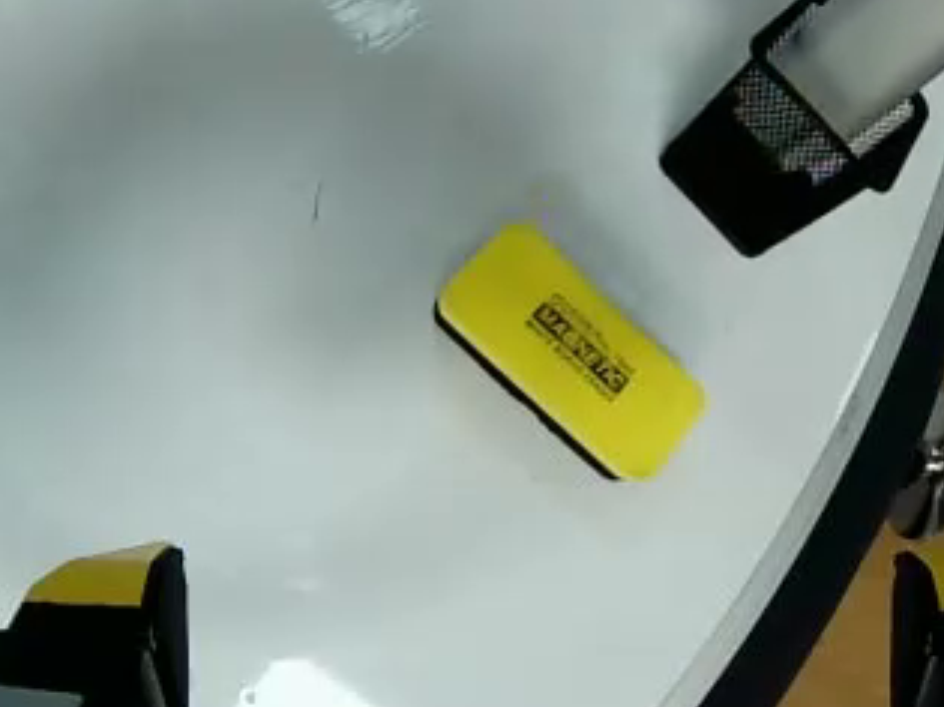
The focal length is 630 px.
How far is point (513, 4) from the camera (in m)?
0.32
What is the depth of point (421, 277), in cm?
26.2
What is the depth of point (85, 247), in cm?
22.4
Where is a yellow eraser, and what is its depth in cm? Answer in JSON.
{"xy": [519, 310], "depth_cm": 24.3}
